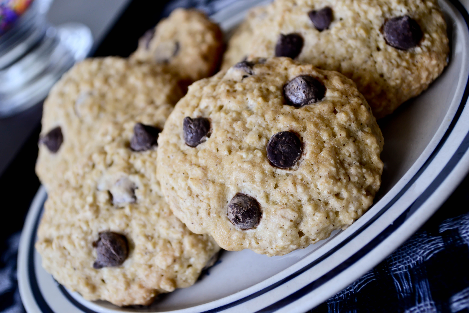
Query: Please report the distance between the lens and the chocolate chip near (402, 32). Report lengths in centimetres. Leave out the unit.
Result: 16.8
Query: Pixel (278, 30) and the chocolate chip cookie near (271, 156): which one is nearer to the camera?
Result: chocolate chip cookie near (271, 156)
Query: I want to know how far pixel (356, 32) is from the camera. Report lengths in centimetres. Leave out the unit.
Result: 17.2
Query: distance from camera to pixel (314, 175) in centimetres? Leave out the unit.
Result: 15.1
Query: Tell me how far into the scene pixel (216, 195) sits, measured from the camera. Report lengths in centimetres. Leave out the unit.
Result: 15.5
